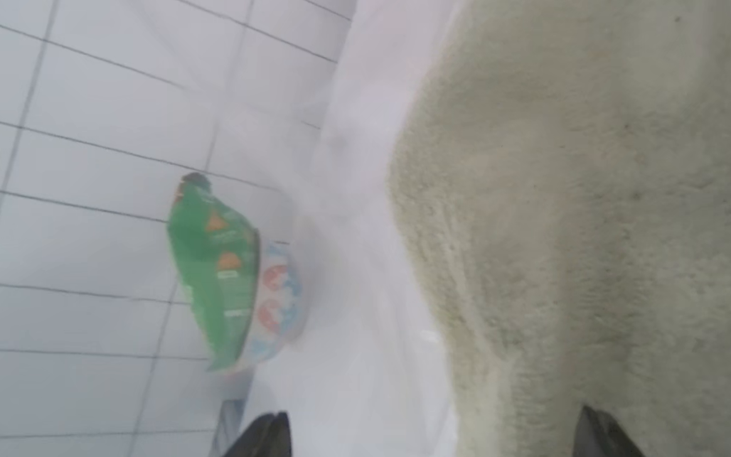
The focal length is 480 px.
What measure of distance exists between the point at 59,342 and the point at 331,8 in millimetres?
442

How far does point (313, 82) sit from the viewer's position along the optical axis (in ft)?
1.914

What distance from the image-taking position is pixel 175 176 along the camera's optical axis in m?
0.557

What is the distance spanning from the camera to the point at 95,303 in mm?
557

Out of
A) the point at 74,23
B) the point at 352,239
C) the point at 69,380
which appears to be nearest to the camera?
the point at 352,239

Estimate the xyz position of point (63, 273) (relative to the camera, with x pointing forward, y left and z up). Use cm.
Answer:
(54.0, 29.6, -3.8)

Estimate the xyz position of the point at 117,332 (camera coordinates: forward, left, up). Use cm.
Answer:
(57.2, 25.7, -9.8)

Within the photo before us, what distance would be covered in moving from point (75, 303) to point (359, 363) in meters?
0.353

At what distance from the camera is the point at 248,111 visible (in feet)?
1.862

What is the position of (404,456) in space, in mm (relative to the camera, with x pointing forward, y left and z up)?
(273, -23, -113)

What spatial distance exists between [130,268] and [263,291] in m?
0.222

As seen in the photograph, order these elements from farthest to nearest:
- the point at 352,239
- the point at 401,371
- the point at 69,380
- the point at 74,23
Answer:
the point at 69,380 > the point at 74,23 > the point at 352,239 > the point at 401,371

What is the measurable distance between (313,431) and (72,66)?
39.5 centimetres

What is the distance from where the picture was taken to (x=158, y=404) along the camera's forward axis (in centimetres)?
60.5

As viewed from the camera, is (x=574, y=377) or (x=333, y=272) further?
(x=333, y=272)

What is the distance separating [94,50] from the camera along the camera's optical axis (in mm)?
502

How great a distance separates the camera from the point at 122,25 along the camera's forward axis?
50.5 centimetres

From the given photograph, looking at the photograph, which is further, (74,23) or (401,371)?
(74,23)

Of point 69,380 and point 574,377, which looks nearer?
point 574,377

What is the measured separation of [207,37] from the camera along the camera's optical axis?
0.536 meters

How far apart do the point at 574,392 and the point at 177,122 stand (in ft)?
1.699

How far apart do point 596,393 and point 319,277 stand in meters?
0.356

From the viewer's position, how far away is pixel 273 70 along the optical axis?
0.566 meters
